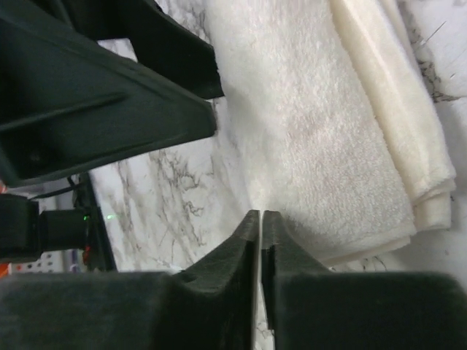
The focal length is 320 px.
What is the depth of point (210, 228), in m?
0.284
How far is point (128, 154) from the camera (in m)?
0.130
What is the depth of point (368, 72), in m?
0.145
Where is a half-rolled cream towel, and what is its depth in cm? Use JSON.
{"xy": [322, 174], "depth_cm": 13.6}
